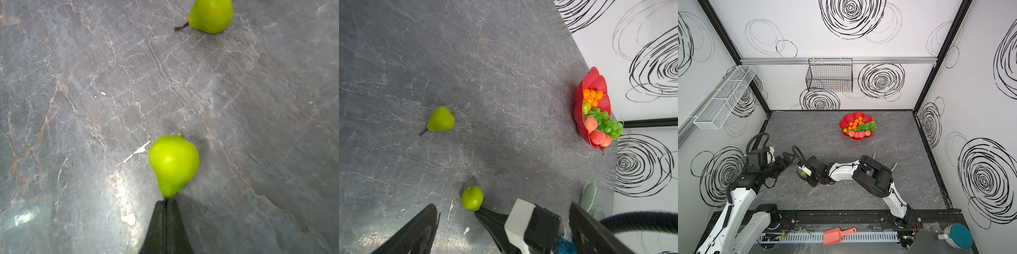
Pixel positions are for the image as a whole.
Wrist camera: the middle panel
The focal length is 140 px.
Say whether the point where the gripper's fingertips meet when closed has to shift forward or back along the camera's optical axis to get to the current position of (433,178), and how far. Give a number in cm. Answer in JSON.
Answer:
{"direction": "forward", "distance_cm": 9.7}

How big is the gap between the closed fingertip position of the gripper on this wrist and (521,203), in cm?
5.5

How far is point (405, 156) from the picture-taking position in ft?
0.564

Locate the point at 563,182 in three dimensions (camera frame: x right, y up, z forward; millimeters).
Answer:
(155, -148, 407)

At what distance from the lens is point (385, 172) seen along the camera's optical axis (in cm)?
15.8

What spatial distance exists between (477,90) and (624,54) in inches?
23.41

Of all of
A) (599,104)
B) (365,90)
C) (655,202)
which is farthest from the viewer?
(655,202)

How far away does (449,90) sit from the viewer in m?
0.212

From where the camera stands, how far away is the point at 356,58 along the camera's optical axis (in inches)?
5.84

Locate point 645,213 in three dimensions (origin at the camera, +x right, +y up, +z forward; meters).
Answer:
(0.077, -0.046, 0.083)

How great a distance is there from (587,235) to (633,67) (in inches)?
28.16

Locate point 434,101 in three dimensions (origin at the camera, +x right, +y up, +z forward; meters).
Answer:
(-0.105, 0.033, 0.196)

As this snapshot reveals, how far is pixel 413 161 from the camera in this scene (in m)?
0.177

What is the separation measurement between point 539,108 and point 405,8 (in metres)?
0.288

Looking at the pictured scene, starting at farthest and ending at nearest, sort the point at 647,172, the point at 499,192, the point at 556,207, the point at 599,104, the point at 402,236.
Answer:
the point at 647,172
the point at 599,104
the point at 556,207
the point at 499,192
the point at 402,236

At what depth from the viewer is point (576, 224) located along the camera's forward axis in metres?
0.084

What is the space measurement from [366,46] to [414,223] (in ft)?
0.618

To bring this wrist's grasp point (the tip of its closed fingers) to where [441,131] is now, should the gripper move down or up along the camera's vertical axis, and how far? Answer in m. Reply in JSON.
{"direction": "up", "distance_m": 0.046}

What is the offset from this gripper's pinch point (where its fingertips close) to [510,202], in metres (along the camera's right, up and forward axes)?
(0.007, -0.085, 0.183)

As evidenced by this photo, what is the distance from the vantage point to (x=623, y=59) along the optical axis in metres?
0.555

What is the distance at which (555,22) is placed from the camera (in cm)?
42.3

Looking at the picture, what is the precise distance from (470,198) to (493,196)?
0.065 metres

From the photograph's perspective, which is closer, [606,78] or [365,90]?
[365,90]

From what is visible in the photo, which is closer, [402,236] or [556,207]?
[402,236]

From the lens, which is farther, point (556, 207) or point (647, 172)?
point (647, 172)

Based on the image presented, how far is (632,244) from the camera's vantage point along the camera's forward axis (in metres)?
0.627

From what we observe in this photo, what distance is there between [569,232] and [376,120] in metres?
0.507
